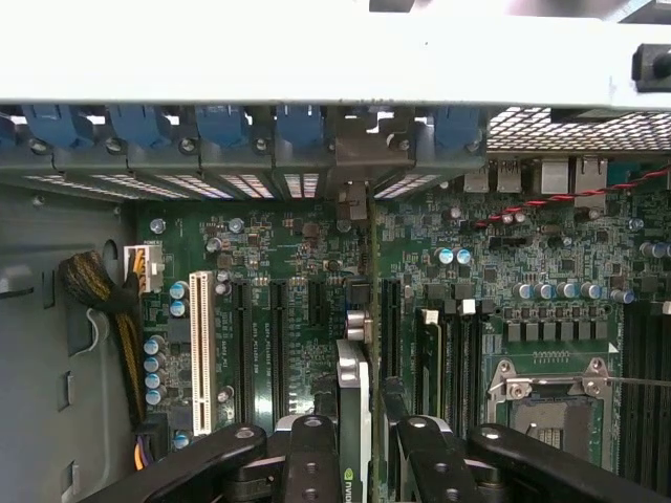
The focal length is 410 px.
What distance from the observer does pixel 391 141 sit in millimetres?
117

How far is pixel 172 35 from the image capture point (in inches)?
2.93

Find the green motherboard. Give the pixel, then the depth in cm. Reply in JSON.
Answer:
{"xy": [304, 262], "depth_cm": 22.8}

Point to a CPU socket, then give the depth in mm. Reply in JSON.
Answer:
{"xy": [556, 403], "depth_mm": 239}

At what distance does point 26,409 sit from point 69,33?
0.435 feet

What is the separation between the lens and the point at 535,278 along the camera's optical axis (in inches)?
9.30

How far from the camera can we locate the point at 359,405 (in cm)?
14.6

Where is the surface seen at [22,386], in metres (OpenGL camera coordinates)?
(-0.109, -0.045, -0.142)

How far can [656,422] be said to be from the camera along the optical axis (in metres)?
0.24

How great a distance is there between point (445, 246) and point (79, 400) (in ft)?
0.64

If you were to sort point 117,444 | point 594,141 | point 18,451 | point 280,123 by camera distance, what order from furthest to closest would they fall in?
point 117,444, point 594,141, point 18,451, point 280,123

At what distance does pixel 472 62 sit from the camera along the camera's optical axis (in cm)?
7.8

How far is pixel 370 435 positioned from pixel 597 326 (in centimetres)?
16.5

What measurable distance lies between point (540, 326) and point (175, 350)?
0.20 metres

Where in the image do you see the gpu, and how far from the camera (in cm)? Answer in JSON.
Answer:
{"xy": [354, 370], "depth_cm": 15.2}

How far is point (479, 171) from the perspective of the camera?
0.710ft

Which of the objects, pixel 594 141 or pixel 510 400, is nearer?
pixel 594 141

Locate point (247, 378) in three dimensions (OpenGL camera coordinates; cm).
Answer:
(-4.8, -6.8, -22.8)

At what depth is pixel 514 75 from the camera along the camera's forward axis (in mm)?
79

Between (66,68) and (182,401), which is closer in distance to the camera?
(66,68)
